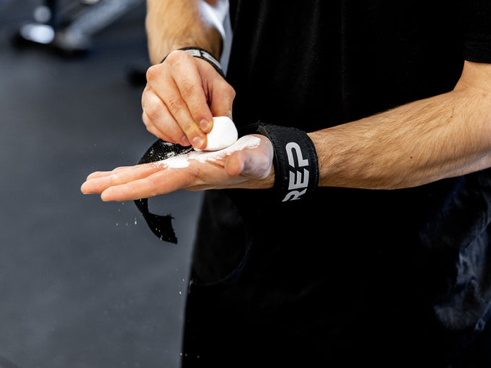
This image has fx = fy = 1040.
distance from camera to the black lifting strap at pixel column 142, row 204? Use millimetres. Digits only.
1026
